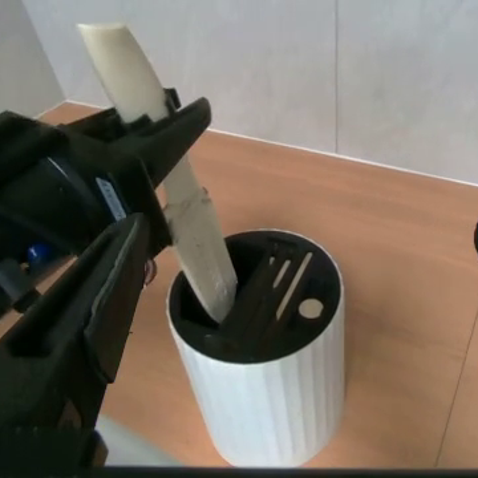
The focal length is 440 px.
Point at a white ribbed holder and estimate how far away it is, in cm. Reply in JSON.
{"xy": [272, 402], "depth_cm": 34.7}
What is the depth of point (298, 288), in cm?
37.8
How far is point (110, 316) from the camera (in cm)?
9.1
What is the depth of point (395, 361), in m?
0.51
